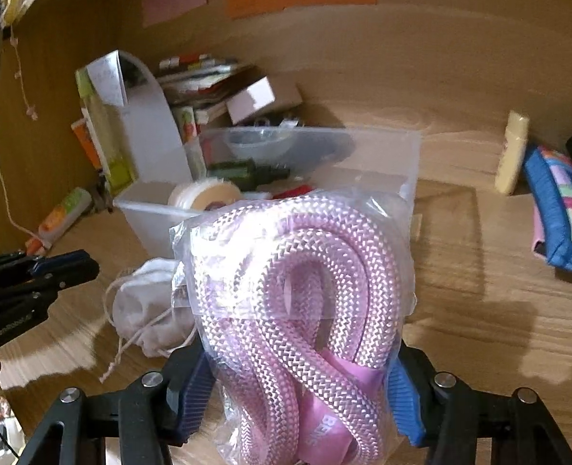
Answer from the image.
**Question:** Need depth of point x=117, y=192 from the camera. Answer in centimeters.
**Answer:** About 42.6 cm.

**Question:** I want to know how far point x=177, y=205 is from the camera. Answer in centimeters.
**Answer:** Depth: 24.8 cm.

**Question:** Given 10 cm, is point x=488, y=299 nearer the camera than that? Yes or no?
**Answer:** no

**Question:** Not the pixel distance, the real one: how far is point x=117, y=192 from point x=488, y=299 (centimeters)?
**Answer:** They're about 51.3 cm apart.

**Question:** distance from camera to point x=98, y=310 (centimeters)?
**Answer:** The depth is 24.4 cm.

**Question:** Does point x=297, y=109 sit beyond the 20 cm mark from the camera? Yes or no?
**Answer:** yes

